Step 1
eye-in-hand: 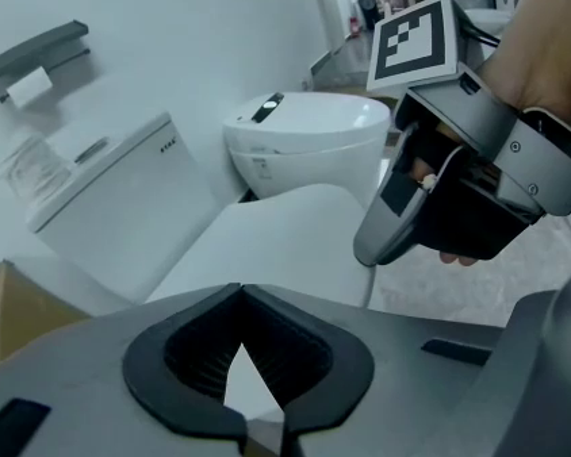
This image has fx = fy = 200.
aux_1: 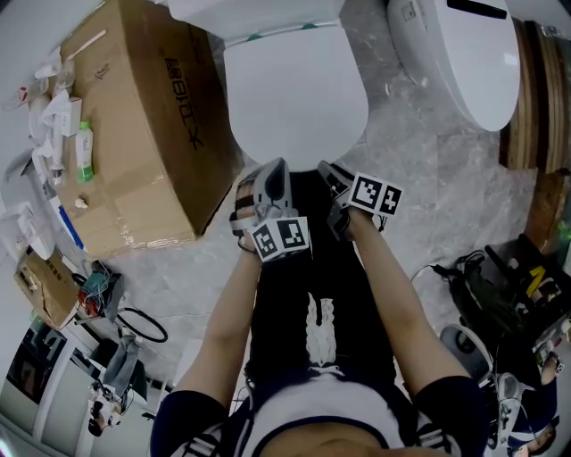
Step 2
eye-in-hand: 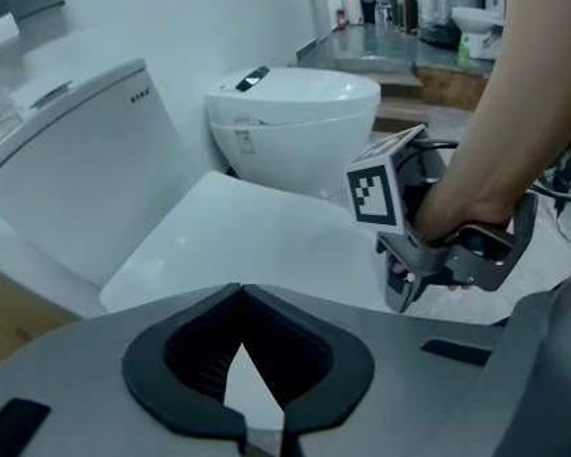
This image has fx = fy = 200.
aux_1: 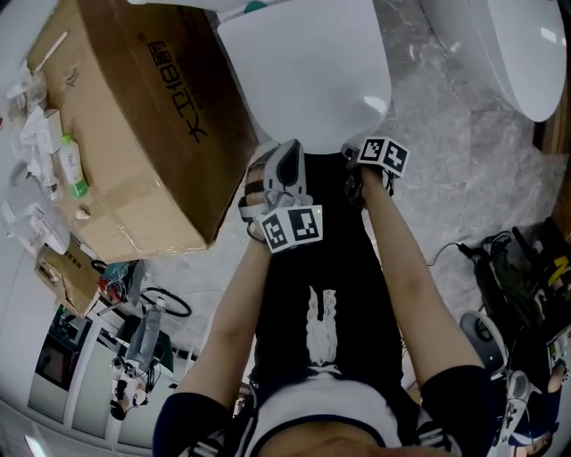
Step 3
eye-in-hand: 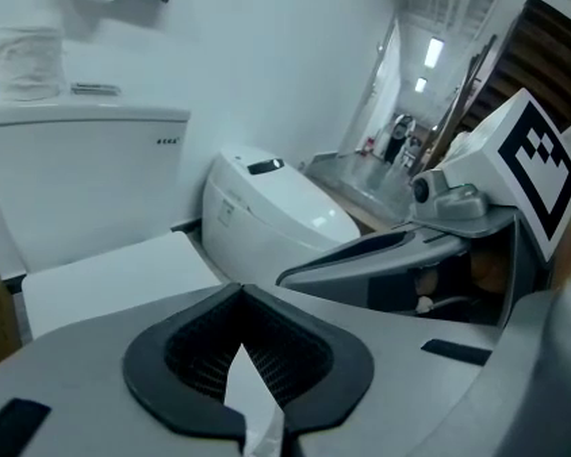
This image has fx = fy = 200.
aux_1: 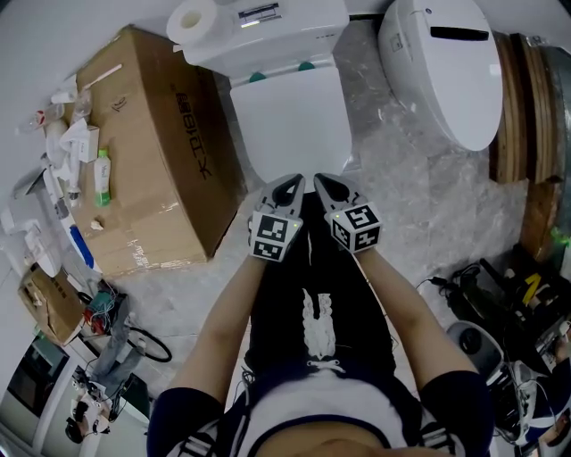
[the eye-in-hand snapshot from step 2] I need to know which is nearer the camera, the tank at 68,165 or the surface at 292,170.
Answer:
The tank at 68,165, I think.
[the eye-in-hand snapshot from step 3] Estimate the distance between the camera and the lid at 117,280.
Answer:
Approximately 29.3 centimeters.
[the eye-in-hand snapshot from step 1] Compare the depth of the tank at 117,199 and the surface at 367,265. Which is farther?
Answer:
Farther: the tank at 117,199
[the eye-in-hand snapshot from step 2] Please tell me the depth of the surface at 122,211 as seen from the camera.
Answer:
The camera is 29.5 centimeters from the surface at 122,211.
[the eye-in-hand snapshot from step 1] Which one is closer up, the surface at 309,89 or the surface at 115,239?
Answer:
The surface at 115,239 sits closer.
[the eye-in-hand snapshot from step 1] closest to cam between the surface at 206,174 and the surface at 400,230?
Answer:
Pretty sure it's the surface at 400,230.
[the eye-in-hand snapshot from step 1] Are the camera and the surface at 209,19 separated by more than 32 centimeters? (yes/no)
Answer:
yes
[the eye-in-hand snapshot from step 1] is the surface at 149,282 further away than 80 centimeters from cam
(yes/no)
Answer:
no
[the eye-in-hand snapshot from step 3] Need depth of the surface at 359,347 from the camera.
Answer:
6.1 centimeters, roughly.
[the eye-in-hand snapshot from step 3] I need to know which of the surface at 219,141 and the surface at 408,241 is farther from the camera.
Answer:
The surface at 219,141 is farther.
